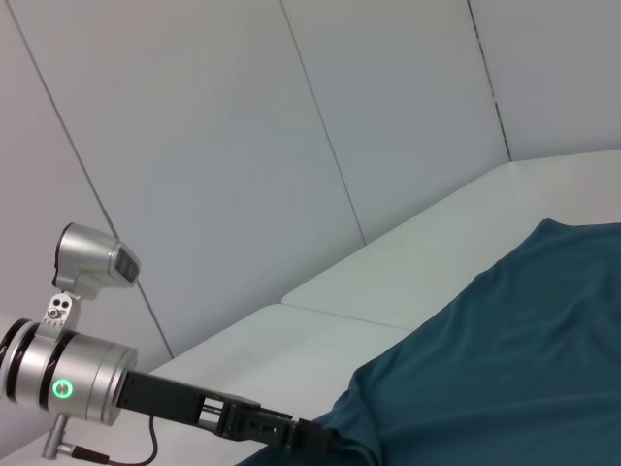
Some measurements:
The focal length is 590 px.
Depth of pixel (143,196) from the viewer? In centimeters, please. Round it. Somewhere near 85 cm.
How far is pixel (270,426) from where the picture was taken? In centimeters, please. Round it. Maybe 45 cm.
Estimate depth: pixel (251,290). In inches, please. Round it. The camera is 37 in from pixel (251,290).
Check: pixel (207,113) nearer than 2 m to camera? yes
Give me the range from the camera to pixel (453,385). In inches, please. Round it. Depth: 21 in.
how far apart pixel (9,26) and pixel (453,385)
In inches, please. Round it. 27 in
